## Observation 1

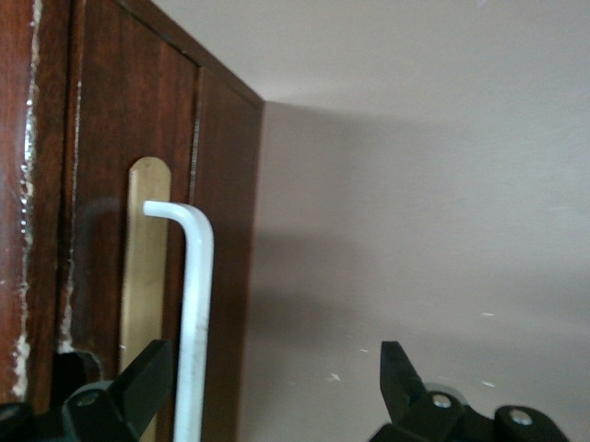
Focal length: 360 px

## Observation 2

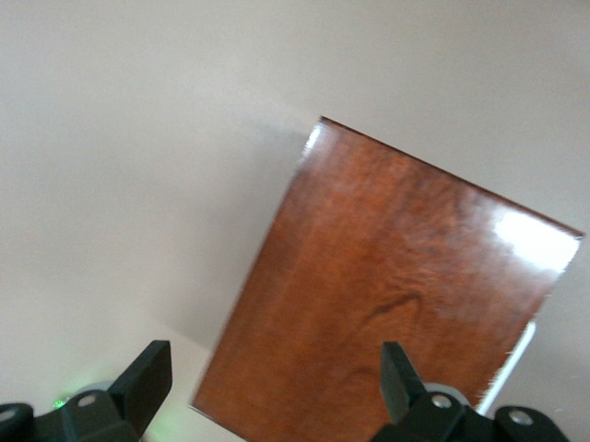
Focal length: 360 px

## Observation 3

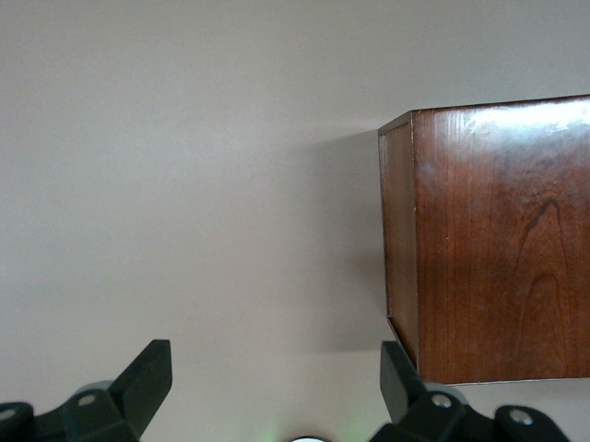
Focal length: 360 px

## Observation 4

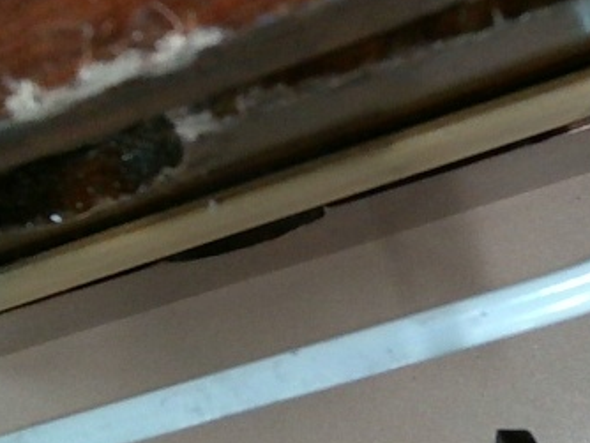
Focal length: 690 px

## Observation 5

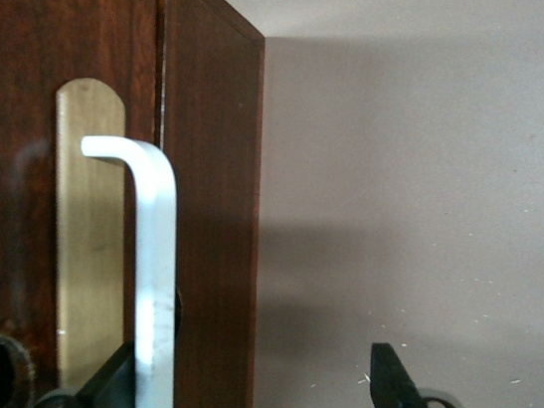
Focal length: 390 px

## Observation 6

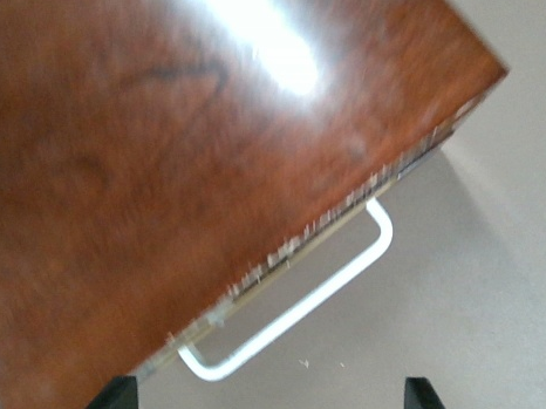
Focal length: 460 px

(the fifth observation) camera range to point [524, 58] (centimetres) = 21.6
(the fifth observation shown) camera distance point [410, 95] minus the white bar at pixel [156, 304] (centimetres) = 11.1
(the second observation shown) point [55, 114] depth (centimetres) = 63.1
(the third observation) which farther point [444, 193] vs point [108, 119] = point [108, 119]
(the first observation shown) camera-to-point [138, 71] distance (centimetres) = 15.9
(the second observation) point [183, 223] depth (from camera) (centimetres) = 60.2
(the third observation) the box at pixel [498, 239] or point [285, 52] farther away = point [285, 52]
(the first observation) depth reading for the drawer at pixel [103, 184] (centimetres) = 14.5
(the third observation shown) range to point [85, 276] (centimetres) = 66.8
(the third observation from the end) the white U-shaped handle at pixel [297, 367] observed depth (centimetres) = 11.0
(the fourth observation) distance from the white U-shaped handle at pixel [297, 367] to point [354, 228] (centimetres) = 14.8
